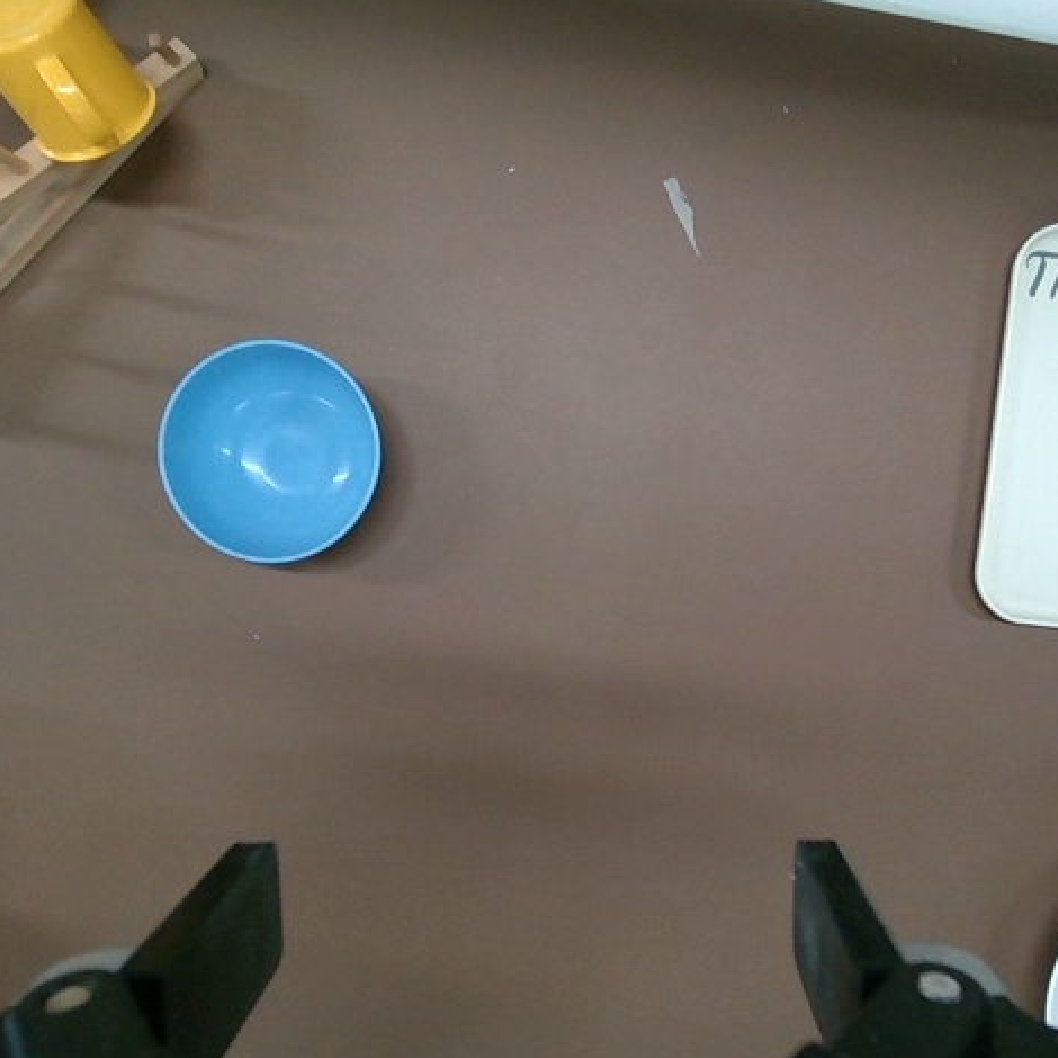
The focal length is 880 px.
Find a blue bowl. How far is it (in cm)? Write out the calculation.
Location: (269, 442)
Endpoints: (158, 451), (379, 451)
Size in pixels = 379 - 158 = 221 px
True size ≈ 13.1 cm
Depth = focal length · true size / size in pixels = 880 · 13.1 / 221 = 52.2 cm
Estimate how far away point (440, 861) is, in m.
0.580
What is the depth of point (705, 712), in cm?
58.0
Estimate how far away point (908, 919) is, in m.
0.584
